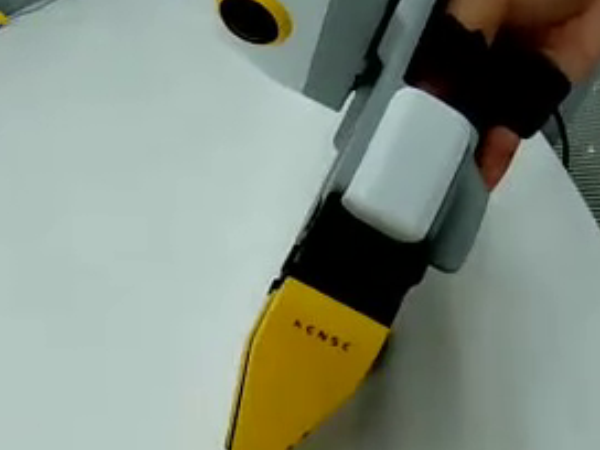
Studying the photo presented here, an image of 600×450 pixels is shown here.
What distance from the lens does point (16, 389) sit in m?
0.167

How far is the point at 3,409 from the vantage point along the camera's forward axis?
0.520 ft

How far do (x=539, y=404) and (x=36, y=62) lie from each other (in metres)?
0.710

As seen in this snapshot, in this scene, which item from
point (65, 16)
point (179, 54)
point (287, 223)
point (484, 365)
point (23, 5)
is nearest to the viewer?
point (484, 365)

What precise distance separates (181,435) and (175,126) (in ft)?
0.828

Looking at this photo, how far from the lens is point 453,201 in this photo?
115 millimetres

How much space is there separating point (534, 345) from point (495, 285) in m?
0.037

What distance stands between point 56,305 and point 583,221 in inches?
11.78

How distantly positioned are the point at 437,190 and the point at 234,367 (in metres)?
0.117

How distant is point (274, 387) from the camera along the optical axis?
102mm

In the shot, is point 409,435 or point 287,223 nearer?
point 409,435

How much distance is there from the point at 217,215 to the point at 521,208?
17.7 cm

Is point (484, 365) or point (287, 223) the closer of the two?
point (484, 365)

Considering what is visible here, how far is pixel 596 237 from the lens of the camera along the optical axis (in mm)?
235

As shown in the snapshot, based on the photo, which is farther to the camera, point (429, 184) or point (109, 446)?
point (109, 446)

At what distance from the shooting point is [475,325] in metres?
0.191

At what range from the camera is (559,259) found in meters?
0.222

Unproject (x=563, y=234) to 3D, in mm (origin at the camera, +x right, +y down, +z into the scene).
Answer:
(151, 1, 236)

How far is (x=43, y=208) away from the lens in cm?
27.4

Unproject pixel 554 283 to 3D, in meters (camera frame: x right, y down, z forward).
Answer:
(0.129, 0.025, 0.209)

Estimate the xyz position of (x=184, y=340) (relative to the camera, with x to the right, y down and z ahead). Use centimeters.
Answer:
(-4.9, 4.9, 18.8)

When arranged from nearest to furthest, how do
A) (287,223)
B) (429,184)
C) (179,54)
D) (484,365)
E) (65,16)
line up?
1. (429,184)
2. (484,365)
3. (287,223)
4. (179,54)
5. (65,16)

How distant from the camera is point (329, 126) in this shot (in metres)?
0.331
